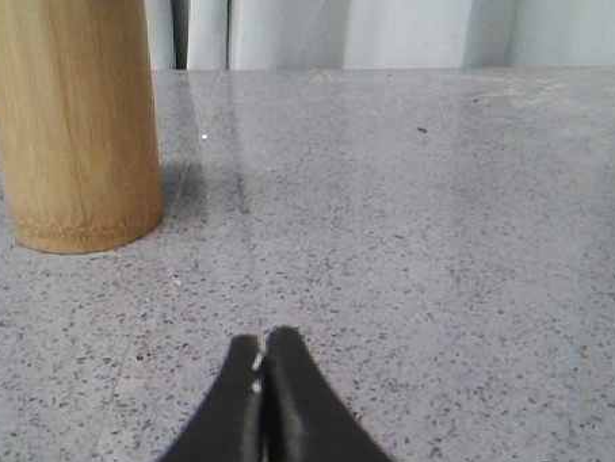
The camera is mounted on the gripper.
How far is the spot at pixel (417, 109) from where the picture was taken? Tell me briefly.
Answer:
Looking through the camera, the spot at pixel (417, 109) is about 546 millimetres away.
How far is the spot at pixel (378, 450) from where the picture was taken? Tell me briefly.
Answer:
Looking through the camera, the spot at pixel (378, 450) is about 80 millimetres away.
How far is the spot at pixel (134, 31) from where the picture was taken? Tell me briefly.
Answer:
Looking through the camera, the spot at pixel (134, 31) is about 304 millimetres away.
